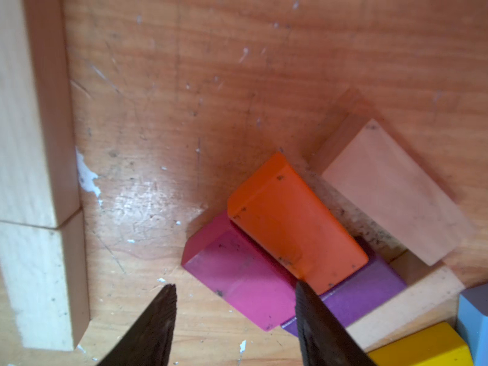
fingertips to the plain wood block at x=392, y=193, forward component along the approach axis only?
approximately 0.6 cm
Exercise: find the lateral displacement from the fingertips to the plain wood block at x=392, y=193.
6.0 cm right
How do I reposition the tool tip sideways and up or down so it's aimed at the magenta block at x=228, y=269?
0.4 cm left, then 1.7 cm up
how much do i slide the jaws over and up or down so they're lined up on the orange block at x=295, y=222
2.2 cm right, then 3.8 cm up
Tell me how far into the scene the orange block at x=295, y=222 sits, measured from the camera.
approximately 8.0 cm
